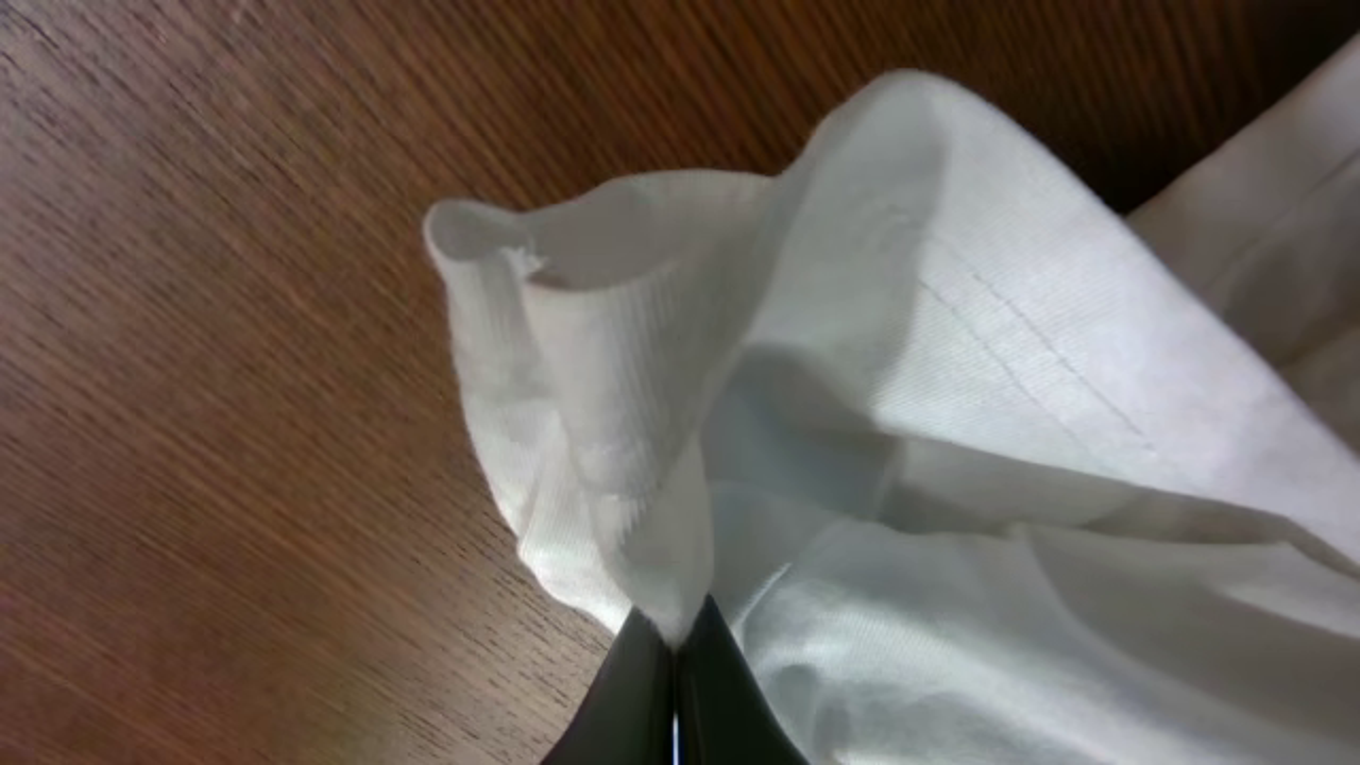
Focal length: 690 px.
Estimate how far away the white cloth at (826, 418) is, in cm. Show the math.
True size ≈ 13.3 cm
Opposite edges: (466, 418), (1314, 418)
Apparent size = 1314 − 466 = 848 px
Distance from the camera = focal length × true size ÷ apparent size = 690 × 13.3 ÷ 848 = 10.8 cm
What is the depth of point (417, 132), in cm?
9.4
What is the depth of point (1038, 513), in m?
0.119
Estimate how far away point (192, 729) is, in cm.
14.1
